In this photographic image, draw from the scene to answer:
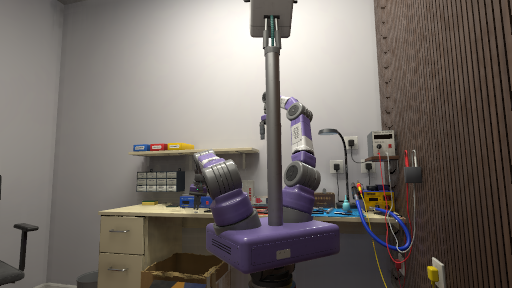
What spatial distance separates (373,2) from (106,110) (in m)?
2.158

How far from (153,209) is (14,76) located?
1.532 metres

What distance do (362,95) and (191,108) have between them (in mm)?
1211

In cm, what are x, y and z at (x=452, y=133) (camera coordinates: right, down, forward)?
(54.7, -2.9, 77.1)

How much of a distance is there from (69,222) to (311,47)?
2.330 metres

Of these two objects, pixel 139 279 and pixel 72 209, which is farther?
pixel 72 209

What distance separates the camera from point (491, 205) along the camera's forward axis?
1.970ft

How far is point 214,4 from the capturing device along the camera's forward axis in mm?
2129

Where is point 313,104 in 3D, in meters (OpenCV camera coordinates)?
(0.386, -0.265, 1.862)

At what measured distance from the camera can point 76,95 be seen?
2.372 m

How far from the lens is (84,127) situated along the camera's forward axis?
2.317 meters

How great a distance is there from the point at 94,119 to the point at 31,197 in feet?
2.494

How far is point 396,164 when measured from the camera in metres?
1.406

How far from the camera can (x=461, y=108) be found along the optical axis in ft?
2.354

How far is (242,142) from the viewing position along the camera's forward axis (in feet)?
6.428

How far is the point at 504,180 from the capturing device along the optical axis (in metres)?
0.556

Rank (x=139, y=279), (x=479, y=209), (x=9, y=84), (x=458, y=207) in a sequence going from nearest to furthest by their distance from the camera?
1. (x=479, y=209)
2. (x=458, y=207)
3. (x=139, y=279)
4. (x=9, y=84)

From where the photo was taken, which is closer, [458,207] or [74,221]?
[458,207]

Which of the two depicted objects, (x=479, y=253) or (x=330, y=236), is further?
(x=330, y=236)

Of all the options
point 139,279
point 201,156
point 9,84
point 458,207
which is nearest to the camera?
point 458,207

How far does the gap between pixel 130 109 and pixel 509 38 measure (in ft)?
7.405

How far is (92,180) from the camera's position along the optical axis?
2.242 metres

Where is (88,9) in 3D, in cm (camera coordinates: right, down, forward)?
(-147.3, -118.3, 243.7)
